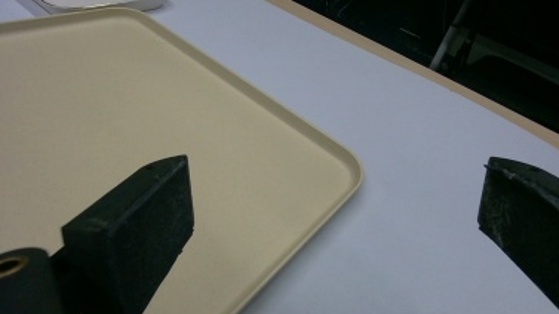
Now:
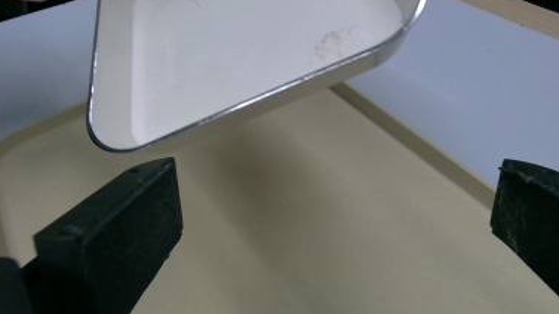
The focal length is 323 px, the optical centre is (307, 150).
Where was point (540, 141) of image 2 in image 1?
[324, 92]
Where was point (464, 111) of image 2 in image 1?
[280, 74]
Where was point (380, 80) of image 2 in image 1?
[224, 52]
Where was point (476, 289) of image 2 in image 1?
[262, 156]
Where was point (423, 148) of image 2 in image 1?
[243, 86]
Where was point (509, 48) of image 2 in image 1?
[319, 45]
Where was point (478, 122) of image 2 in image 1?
[287, 80]
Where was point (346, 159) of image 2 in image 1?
[187, 90]
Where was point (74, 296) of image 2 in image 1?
on the gripper
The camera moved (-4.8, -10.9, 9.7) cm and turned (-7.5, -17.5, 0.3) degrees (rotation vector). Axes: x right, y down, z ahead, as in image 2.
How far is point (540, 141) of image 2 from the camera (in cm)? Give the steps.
In image 1: (324, 92)
Lens distortion: small
With the camera's turn undone = (324, 92) rotated by (7.5, 17.5, -0.3) degrees = (430, 41)
Disparity in x = 430 - 540 = -110 px
Pixels from centre = 430 - 307 = 123 px
Depth = (focal length × move right - pixels from centre × move ahead) / disparity = (323 × (-4.8) - 123 × 9.7) / (-110) = (-1550.4 - 1193.1) / (-110) = -2743.5 / (-110) = 24.9 cm
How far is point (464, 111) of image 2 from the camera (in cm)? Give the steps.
In image 1: (280, 74)
Lens distortion: small
With the camera's turn undone = (280, 74) rotated by (7.5, 17.5, -0.3) degrees = (380, 25)
Disparity in y = 25 - 111 = -86 px
Pixels from centre = 25 - 150 = -125 px
Depth = (focal length × move down - pixels from centre × move ahead) / disparity = (323 × (-10.9) - (-125) × 9.7) / (-86) = (-3520.7 - (-1212.5)) / (-86) = -2308.2 / (-86) = 26.8 cm
